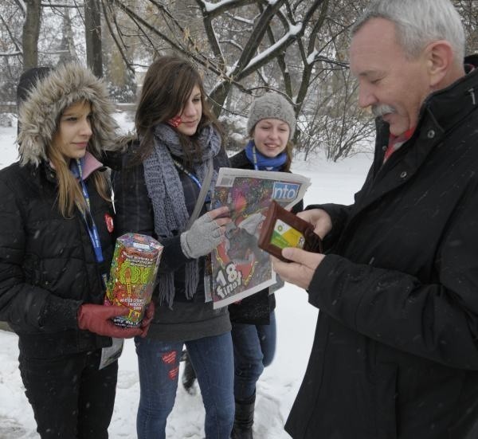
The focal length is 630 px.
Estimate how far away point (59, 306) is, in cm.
185.6
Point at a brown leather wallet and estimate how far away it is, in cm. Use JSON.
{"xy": [287, 233], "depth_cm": 159.0}
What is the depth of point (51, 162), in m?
1.924
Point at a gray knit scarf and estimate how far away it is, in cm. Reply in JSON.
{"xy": [174, 195], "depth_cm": 196.8}
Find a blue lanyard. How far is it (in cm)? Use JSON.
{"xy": [90, 219], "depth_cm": 197.9}
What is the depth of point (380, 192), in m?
1.526
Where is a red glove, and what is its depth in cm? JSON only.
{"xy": [104, 322], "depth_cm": 186.0}
